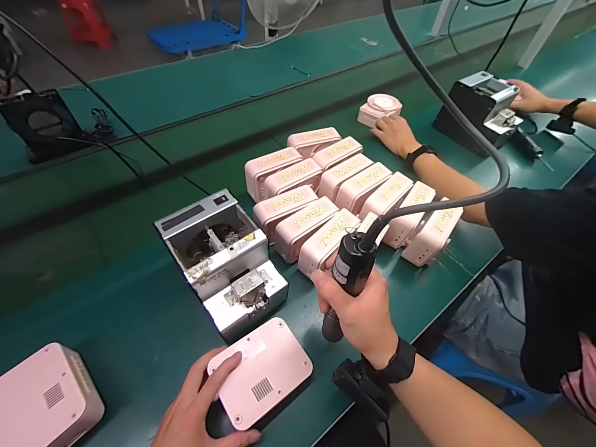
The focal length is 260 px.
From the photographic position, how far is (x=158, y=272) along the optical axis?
535mm

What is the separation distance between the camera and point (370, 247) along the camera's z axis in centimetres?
25.4

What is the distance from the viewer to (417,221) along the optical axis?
0.491m

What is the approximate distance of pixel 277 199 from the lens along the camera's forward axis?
0.499m

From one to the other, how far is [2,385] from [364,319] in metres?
0.478

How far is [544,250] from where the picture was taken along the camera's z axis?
1.958ft

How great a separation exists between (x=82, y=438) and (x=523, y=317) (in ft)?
2.733

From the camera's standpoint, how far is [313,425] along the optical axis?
1.268 ft

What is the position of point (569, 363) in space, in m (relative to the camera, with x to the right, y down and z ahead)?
(0.564, 0.290, 0.547)

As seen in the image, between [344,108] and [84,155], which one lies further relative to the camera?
[344,108]

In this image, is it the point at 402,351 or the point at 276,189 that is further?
the point at 276,189

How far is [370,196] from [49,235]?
2.255ft

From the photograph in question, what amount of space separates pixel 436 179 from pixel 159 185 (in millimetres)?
702

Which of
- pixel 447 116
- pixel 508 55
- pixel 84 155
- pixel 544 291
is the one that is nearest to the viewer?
pixel 544 291

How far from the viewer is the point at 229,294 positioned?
40.5 centimetres

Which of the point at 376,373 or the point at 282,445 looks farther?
the point at 282,445

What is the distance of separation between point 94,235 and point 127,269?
0.132 metres

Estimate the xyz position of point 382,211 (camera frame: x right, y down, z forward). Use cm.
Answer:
(16.2, -2.4, 50.4)

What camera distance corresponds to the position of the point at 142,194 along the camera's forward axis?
653 mm

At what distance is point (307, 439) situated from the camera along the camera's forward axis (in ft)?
1.238

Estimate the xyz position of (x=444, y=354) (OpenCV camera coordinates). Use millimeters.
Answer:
(457, 408, 821)

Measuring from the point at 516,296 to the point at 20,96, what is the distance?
1238mm

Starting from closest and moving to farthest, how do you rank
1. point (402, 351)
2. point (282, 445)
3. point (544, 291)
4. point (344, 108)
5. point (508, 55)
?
point (402, 351)
point (282, 445)
point (544, 291)
point (344, 108)
point (508, 55)
